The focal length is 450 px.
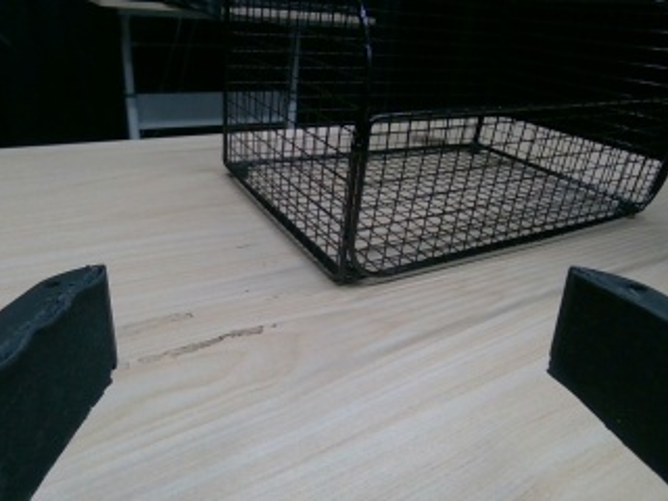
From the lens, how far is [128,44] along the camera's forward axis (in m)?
1.722

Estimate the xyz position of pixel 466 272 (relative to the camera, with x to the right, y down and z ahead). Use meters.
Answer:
(0.083, 0.014, 0.296)

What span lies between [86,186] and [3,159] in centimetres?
10.7

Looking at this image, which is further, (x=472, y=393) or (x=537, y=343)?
(x=537, y=343)

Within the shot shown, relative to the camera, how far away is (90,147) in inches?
16.97

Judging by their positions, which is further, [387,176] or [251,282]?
[387,176]

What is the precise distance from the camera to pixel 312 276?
27.1cm

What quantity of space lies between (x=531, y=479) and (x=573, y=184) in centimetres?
38.1

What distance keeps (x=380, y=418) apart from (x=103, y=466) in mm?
104

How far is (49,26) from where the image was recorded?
160.1 cm

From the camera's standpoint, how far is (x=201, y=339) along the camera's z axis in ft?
0.687

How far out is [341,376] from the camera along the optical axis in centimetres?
20.1

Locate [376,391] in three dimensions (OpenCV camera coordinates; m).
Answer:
(0.018, 0.060, 0.195)

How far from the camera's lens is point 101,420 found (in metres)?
0.163

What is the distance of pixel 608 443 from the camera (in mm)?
188

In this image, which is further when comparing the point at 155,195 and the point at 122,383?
the point at 155,195

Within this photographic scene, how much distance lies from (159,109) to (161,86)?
0.204m

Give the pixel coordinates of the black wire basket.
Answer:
[456,134]
